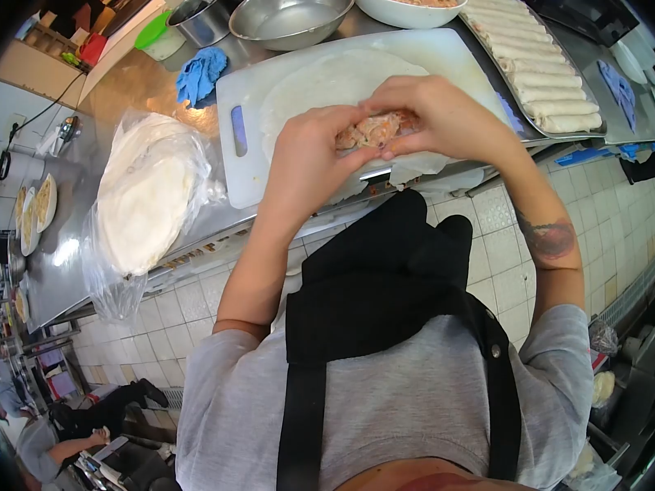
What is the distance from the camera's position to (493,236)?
1.05 meters

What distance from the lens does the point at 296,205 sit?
8.43 inches

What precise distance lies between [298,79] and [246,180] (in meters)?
0.15

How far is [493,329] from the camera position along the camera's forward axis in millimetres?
204

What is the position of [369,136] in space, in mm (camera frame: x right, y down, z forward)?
(43, -113, 242)

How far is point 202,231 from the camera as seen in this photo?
311 mm

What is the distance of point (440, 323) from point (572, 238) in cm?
20.1

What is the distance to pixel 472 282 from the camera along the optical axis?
1.02 metres

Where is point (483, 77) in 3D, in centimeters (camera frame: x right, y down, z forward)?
(20.9, -23.1, 23.6)

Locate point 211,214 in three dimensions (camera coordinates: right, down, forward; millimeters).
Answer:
(-152, -41, 306)

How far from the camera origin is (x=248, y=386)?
0.18 metres

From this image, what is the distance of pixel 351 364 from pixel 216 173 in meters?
0.27

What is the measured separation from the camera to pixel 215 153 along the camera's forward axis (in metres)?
0.29

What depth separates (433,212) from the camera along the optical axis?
107.0 cm

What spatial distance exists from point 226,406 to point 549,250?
36.3cm

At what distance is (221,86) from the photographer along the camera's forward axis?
27.8 centimetres

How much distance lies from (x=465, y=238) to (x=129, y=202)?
772mm
